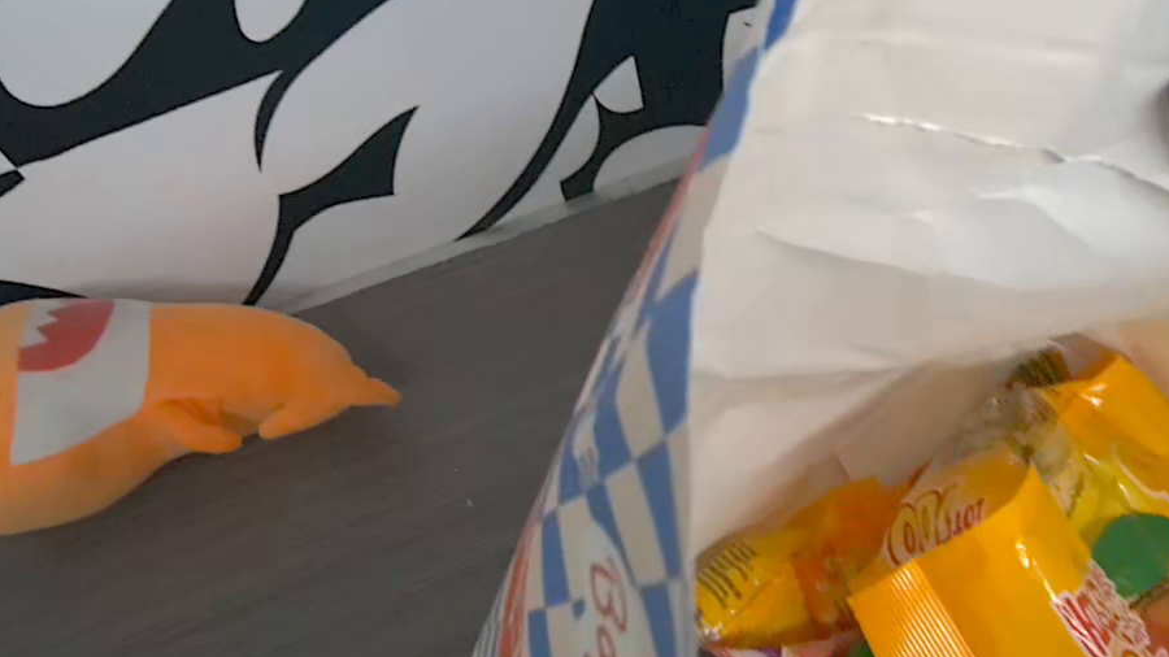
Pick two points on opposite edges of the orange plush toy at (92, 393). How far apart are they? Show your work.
Real size ≈ 9.3 cm
Opposite edges: (58, 300), (128, 491)
Size in the image = √((128 - 58)² + (491 - 300)²) = 203 px
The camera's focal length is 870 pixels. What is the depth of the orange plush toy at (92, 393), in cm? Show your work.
Distance from the camera = focal length · real size / size in the image = 870 · 9.3 / 203 = 39.9 cm
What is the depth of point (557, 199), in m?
0.579
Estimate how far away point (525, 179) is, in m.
0.561
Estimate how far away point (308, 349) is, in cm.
44.2
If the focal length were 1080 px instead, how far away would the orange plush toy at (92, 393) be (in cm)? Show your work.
Distance from the camera = focal length · real size / size in the image = 1080 · 9.3 / 203 = 49.5 cm
